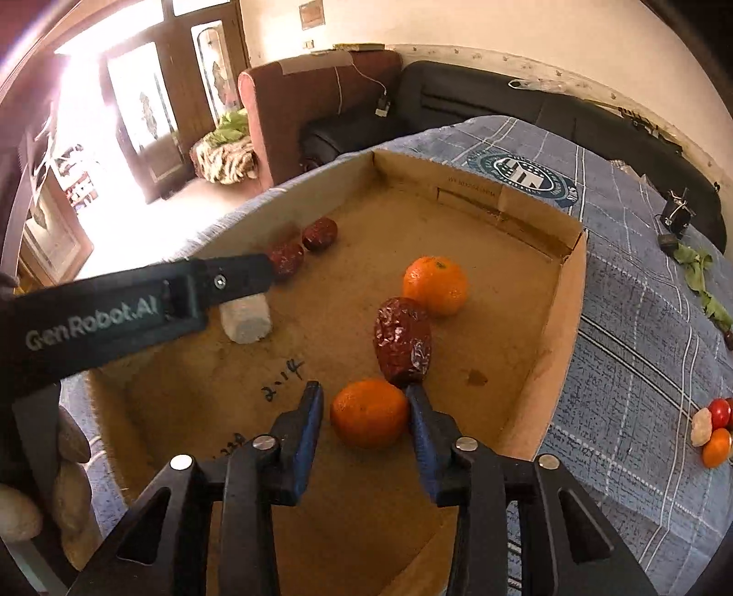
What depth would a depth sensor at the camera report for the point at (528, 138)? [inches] 14.7 in.
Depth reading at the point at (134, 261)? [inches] 61.1 in.
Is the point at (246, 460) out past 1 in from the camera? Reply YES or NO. YES.
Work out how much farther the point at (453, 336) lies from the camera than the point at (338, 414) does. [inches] 1.8 in.
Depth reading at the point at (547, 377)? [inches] 4.2 in.
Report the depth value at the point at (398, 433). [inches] 4.1 in.
